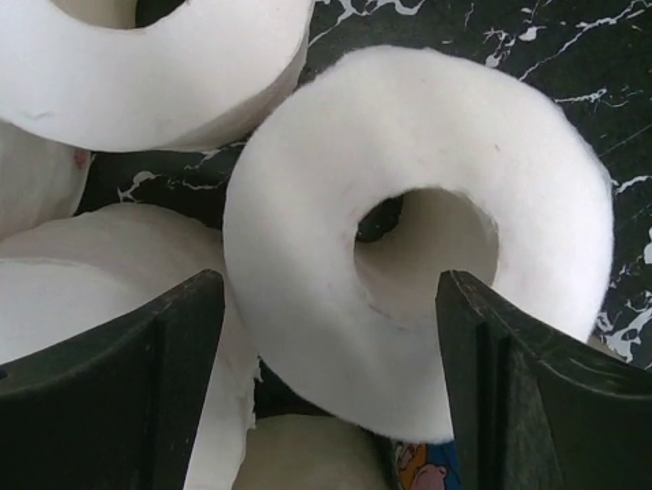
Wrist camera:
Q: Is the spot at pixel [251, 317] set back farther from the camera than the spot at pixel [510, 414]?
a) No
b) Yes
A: b
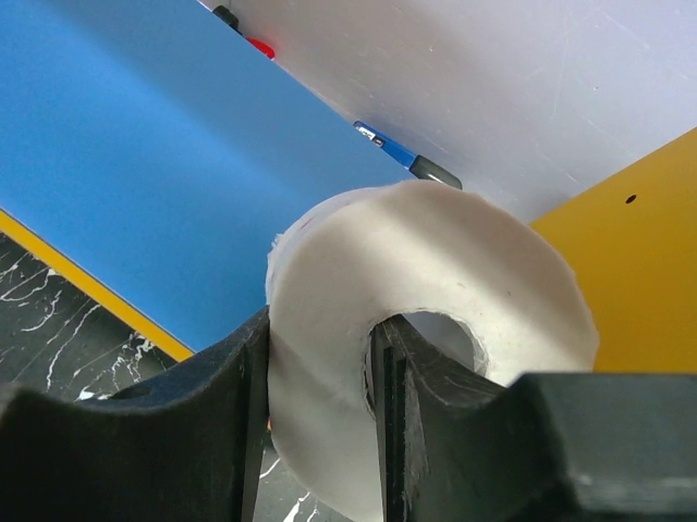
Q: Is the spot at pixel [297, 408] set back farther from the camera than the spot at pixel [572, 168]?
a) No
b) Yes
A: a
